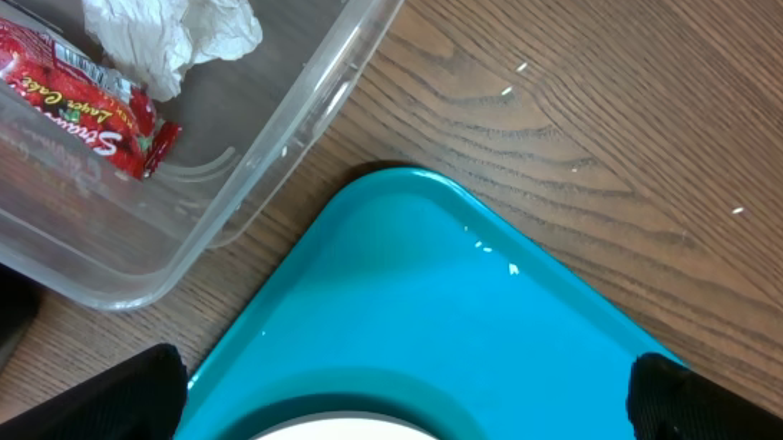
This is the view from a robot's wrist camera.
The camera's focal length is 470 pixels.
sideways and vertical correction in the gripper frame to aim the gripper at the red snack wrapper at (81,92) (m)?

0.135 m left and 0.031 m up

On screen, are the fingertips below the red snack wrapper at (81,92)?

yes

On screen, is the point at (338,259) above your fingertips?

yes

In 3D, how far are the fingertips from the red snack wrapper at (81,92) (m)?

0.184 m

